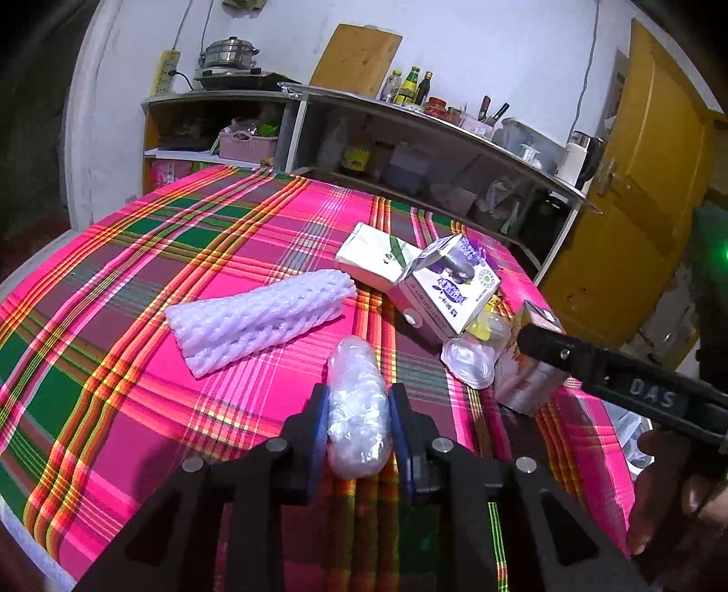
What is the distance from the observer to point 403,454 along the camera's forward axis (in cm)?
7.5

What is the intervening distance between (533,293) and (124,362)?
45.2 cm

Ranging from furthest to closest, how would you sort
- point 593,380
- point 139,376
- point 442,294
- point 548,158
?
point 548,158
point 442,294
point 139,376
point 593,380

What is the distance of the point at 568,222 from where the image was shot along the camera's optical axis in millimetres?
758

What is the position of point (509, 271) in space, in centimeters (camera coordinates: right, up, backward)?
(22.5, 7.1, -38.0)

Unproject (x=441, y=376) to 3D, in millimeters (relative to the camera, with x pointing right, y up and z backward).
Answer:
(53, -38, -178)

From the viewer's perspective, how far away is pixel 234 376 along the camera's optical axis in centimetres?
13.5

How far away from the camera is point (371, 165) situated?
1.07m

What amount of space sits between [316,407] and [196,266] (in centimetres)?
16.8

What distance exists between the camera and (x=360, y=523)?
9.5cm

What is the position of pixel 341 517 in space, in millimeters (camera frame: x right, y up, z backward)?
(-8, -84, -96)

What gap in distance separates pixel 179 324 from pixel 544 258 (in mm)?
1206

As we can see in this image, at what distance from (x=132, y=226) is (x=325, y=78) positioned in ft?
3.81

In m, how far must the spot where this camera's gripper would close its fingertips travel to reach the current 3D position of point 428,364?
0.07

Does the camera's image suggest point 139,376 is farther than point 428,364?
No

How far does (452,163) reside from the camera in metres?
1.11

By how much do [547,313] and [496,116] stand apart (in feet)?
4.13

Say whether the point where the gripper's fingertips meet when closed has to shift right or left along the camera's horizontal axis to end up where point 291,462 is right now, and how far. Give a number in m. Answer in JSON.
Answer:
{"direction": "left", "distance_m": 0.020}

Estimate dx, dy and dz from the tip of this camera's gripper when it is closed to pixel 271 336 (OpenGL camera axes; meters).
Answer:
(-0.049, 0.025, -0.017)

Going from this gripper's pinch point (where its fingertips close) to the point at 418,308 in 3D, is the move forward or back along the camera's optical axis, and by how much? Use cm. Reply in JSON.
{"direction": "forward", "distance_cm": 4.8}

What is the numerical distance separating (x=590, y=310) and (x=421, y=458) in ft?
4.91

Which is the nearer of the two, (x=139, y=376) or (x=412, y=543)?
(x=412, y=543)

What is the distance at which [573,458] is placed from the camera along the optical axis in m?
0.14

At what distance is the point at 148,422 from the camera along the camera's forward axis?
97 mm

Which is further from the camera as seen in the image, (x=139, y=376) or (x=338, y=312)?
(x=338, y=312)

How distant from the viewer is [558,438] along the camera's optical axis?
6.11 inches

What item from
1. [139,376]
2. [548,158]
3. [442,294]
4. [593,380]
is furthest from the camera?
[548,158]
